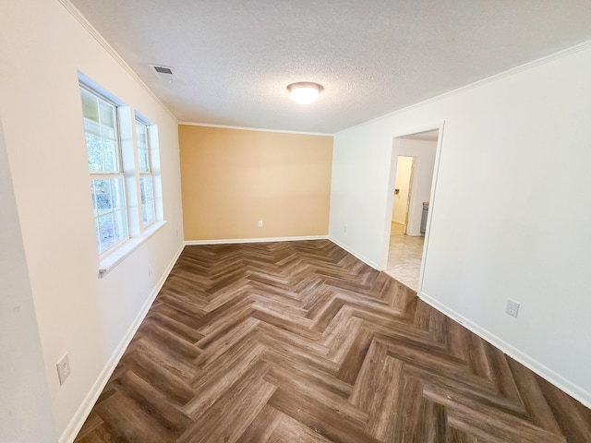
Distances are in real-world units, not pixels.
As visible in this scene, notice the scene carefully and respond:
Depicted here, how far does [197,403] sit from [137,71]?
8.88 feet

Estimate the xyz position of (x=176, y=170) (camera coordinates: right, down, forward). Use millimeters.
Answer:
(-2069, -894, 4199)

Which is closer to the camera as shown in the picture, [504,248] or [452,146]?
[504,248]

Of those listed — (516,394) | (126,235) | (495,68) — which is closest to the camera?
(516,394)

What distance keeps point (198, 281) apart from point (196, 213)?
194 centimetres

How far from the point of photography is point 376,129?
3775mm

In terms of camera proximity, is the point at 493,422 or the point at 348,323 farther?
the point at 348,323

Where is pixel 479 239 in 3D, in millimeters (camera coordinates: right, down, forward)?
(1737, 170, 2271)

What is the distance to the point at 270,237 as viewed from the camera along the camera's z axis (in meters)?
5.28

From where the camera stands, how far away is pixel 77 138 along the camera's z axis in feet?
4.58

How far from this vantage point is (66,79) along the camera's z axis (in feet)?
4.29

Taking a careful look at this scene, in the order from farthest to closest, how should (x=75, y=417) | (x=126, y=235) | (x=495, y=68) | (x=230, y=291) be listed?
(x=230, y=291) > (x=126, y=235) > (x=495, y=68) > (x=75, y=417)

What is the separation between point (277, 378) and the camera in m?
1.74

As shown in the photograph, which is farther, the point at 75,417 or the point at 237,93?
the point at 237,93

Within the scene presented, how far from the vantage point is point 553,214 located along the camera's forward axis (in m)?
1.76

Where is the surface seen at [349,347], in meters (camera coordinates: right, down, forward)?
(0.47, 1.09, 2.08)

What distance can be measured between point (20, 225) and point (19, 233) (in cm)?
3

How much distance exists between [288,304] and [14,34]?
2.66 meters

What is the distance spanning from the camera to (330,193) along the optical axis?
5461 millimetres

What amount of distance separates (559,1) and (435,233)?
1.99 metres

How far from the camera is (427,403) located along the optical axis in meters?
1.57

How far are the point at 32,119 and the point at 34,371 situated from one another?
3.59 feet

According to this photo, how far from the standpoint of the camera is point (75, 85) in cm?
139
